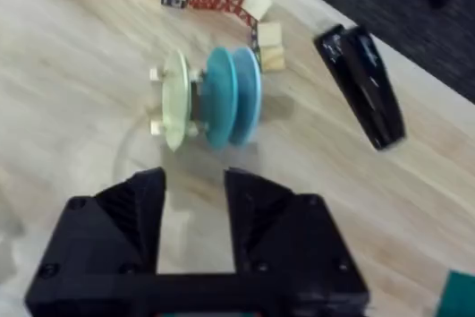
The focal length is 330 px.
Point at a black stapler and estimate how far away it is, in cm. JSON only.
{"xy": [346, 47], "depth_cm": 40.1}
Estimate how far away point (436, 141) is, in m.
0.47
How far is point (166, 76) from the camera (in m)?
0.40
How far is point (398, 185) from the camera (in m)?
0.47
